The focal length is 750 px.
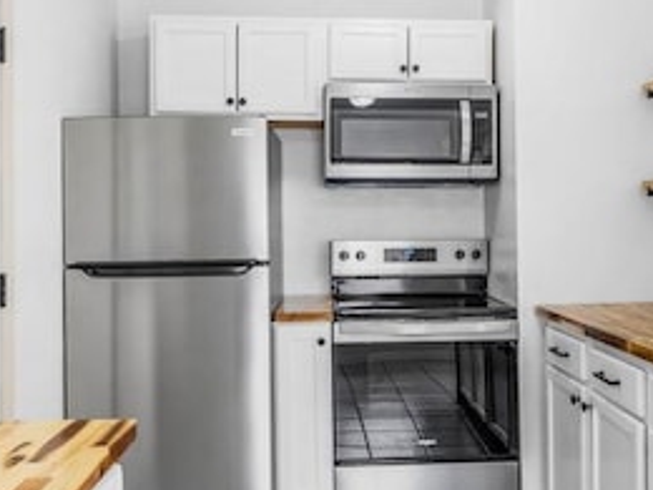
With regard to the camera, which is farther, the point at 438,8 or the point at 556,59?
the point at 438,8

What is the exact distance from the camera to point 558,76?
3.06m

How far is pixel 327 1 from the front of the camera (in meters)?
3.66

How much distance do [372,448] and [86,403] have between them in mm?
1114

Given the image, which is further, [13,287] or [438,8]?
[438,8]

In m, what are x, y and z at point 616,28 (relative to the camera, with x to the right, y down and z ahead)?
(1.22, -0.90, 3.08)

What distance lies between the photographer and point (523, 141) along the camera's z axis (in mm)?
3064

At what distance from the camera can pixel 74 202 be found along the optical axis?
2.84 metres

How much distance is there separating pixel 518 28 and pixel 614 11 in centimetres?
42

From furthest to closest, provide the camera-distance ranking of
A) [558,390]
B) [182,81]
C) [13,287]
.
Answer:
[182,81] → [558,390] → [13,287]

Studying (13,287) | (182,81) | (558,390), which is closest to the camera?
(13,287)

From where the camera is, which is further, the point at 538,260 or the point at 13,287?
the point at 538,260

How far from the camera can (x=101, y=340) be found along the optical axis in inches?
112

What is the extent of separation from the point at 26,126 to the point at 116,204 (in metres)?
0.46

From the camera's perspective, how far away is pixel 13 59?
2.37 meters

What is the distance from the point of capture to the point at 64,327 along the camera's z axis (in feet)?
9.35

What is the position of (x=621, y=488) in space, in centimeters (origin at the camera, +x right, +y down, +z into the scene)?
(88, 72, 220)

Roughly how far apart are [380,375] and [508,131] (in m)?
1.16

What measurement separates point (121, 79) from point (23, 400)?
1761 millimetres

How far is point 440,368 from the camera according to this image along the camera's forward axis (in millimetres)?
3033

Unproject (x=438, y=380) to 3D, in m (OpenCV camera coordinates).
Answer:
(0.46, 0.55, 3.04)

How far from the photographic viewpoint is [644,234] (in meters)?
3.10

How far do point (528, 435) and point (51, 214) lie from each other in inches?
80.0
